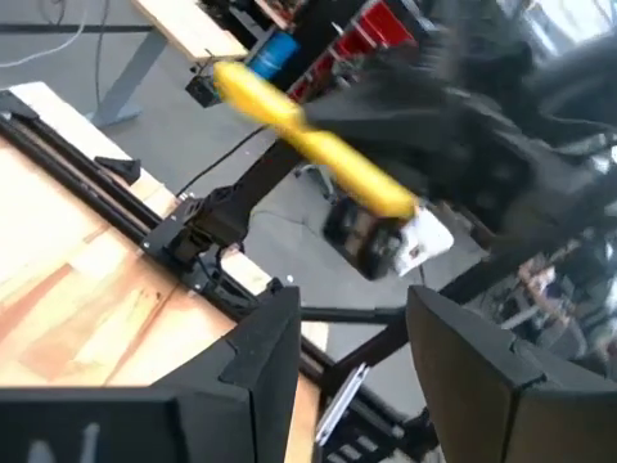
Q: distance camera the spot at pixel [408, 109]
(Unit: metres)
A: About 0.209 m.
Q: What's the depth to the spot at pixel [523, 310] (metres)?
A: About 5.112 m.
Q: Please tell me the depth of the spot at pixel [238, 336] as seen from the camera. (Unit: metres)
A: About 0.076 m.
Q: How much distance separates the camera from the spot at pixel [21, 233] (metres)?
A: About 0.567 m.
